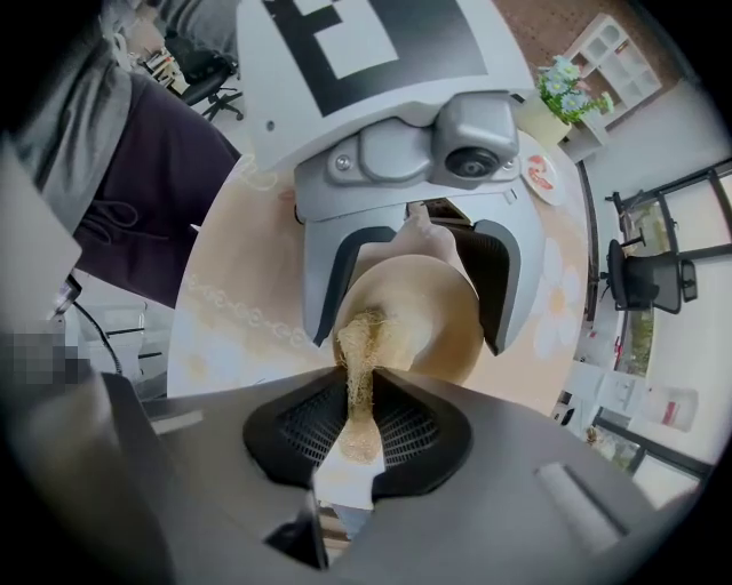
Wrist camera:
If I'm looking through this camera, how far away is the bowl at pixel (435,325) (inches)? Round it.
5 in.
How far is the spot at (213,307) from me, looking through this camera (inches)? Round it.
7 in.
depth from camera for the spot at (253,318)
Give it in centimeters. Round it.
17 cm.
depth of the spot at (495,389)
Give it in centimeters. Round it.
18 cm.
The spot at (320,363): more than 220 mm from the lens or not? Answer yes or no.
No.
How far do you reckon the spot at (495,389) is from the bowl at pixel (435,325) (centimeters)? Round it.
17 cm.
